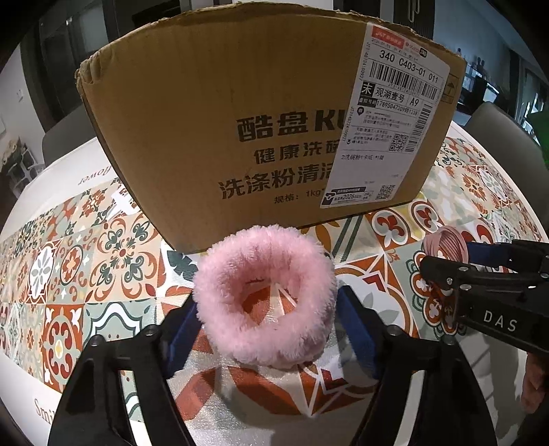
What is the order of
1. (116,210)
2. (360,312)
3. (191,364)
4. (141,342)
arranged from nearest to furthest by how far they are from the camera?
(141,342) < (360,312) < (191,364) < (116,210)

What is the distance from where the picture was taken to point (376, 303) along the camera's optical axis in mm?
127

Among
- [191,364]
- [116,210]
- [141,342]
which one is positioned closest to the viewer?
[141,342]

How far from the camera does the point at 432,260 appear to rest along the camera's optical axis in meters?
0.118

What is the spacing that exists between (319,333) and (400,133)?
0.409ft

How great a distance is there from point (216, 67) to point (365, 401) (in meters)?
0.188

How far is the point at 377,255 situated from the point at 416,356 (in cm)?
10.3

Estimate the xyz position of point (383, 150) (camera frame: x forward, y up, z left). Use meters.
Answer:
(0.115, 0.053, -0.072)

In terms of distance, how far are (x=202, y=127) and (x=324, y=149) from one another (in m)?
0.064

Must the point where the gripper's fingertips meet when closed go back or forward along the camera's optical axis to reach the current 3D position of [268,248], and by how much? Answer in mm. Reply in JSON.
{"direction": "back", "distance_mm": 27}

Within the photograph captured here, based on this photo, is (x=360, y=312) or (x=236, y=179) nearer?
(x=360, y=312)

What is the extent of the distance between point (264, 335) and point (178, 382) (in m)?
0.084

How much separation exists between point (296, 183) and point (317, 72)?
0.216 feet

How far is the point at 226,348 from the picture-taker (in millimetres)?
77

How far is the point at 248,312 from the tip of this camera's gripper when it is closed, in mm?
23

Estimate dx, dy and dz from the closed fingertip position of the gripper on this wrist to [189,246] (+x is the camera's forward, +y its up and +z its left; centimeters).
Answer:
(1.7, 2.5, 6.0)

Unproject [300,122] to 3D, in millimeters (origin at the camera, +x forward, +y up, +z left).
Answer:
(90, 53, -14)

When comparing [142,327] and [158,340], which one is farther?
[142,327]

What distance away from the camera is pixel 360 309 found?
0.088 meters

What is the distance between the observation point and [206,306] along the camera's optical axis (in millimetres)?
85

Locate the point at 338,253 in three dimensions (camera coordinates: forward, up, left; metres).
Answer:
(0.152, -0.015, -0.050)

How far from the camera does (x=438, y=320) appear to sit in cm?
11.2

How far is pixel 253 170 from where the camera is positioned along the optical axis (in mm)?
108

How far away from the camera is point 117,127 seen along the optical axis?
0.065 metres

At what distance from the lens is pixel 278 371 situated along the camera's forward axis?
0.351 ft

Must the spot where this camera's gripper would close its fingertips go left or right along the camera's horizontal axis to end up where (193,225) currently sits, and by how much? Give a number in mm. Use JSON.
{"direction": "left", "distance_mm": 51}

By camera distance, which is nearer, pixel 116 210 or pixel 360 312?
pixel 360 312
